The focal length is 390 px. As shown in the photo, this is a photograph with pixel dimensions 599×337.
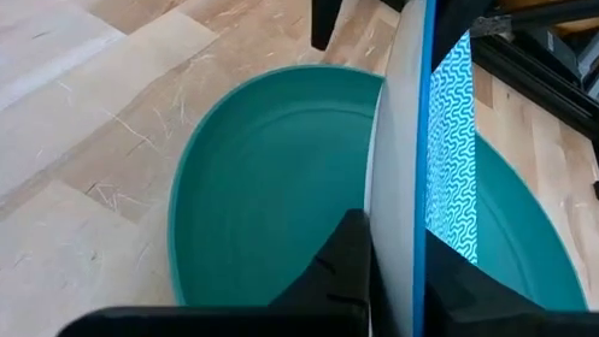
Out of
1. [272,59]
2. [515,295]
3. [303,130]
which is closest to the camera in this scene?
[515,295]

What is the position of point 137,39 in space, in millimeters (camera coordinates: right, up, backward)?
(-109, 88, -270)

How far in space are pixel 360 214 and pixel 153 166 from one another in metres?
0.155

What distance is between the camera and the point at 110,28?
0.872 ft

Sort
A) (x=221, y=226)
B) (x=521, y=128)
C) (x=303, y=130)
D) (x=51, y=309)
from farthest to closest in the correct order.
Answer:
1. (x=521, y=128)
2. (x=303, y=130)
3. (x=221, y=226)
4. (x=51, y=309)

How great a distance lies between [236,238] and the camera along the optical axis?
0.668 ft

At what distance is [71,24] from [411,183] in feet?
0.864

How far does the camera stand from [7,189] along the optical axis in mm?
186

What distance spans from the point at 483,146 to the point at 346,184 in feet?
0.422

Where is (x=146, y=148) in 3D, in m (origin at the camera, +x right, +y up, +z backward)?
(-0.085, 0.011, -0.225)

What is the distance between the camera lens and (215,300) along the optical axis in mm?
178

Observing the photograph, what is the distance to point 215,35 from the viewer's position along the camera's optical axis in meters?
0.303

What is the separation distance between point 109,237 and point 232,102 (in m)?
0.091

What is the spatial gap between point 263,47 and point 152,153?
0.462 feet

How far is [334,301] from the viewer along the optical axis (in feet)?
0.193

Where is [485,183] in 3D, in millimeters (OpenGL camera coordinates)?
(144, -12, -293)

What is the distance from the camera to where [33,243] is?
6.96 inches

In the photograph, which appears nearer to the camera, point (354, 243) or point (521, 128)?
point (354, 243)

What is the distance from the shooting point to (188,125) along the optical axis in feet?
0.802

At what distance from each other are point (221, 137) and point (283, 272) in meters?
0.080

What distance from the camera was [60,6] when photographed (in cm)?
26.0

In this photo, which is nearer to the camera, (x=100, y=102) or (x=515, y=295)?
(x=515, y=295)
